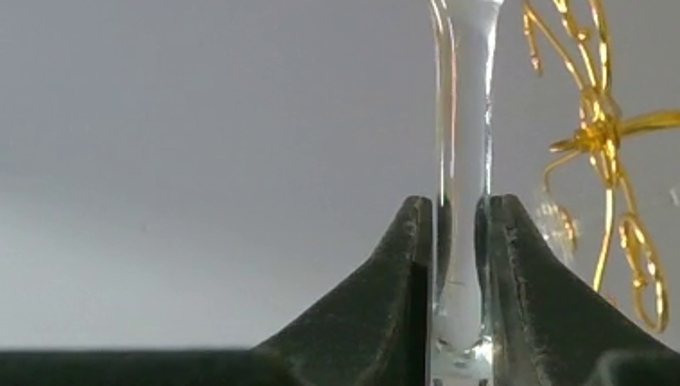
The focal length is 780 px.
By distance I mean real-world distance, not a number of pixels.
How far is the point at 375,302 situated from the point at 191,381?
0.196ft

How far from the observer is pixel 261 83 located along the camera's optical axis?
80.8 centimetres

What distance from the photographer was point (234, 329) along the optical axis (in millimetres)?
796

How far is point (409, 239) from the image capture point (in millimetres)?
118

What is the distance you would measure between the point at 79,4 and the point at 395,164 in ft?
1.201

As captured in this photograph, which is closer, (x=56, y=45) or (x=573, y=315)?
(x=573, y=315)

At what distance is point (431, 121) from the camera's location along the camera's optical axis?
30.58 inches

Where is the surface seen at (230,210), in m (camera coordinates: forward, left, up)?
(0.804, 0.104, -0.016)

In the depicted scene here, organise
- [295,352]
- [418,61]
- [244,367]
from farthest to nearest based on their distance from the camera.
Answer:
[418,61] → [295,352] → [244,367]

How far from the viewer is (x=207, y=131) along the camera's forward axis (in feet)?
2.667

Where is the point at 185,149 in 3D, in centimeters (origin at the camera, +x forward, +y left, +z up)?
(81.5, 15.0, 4.5)

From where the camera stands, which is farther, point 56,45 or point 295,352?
point 56,45

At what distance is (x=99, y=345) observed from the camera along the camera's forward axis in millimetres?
818

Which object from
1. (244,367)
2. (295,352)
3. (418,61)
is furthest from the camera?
(418,61)

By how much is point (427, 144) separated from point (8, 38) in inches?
17.46

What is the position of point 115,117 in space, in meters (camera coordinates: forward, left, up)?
(0.828, 0.221, 0.078)

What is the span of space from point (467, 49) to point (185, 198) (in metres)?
0.721

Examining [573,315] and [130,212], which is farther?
[130,212]

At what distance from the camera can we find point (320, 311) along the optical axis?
9.3cm

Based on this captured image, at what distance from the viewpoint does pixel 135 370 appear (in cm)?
3.7

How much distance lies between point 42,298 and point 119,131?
0.178 meters

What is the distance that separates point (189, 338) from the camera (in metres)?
0.803

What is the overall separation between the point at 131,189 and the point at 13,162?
0.123m
